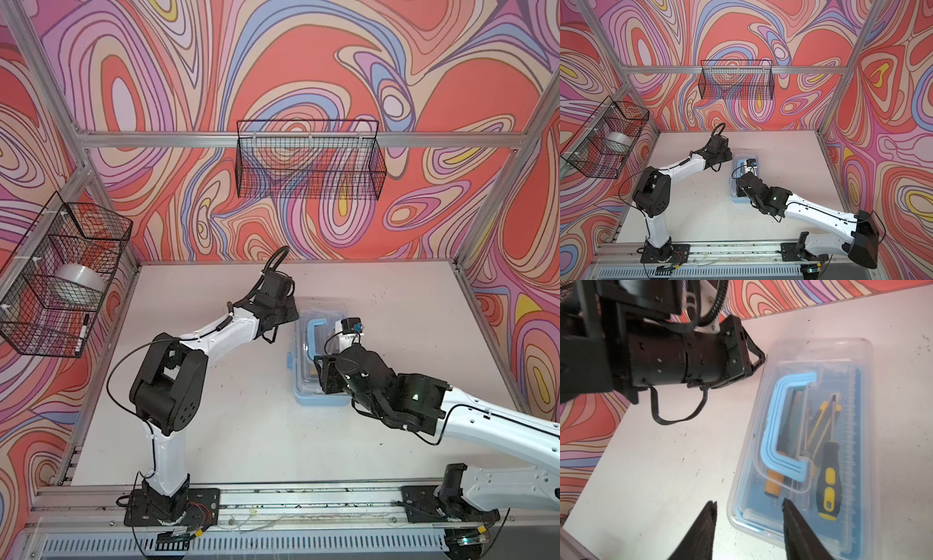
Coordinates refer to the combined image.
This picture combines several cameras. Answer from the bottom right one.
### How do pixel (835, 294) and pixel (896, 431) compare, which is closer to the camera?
pixel (896, 431)

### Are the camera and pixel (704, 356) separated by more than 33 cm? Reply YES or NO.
NO

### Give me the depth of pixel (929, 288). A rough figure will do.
35 cm

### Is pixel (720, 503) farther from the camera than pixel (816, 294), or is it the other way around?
pixel (816, 294)

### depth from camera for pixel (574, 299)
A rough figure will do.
11 cm

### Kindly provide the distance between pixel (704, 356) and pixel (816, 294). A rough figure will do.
48 cm

